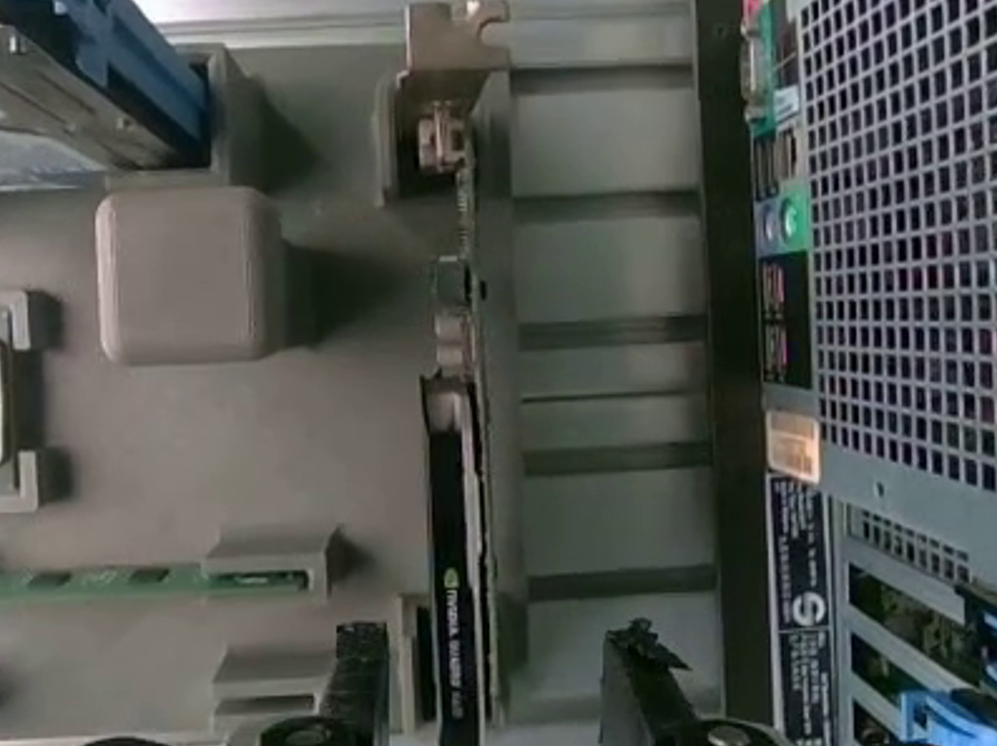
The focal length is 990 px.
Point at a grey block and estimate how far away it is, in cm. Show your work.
Position in the image: (192, 254)
Endpoints: (98, 279), (284, 269)
Size in pixels = sqrt((284 - 98)^2 + (279 - 269)^2) = 186 px
Actual size: about 3.0 cm
Distance from the camera = focal length * actual size / size in pixels = 990 * 3.0 / 186 = 16.0 cm
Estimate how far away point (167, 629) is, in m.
0.303
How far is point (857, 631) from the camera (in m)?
0.283
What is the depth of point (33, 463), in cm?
28.7
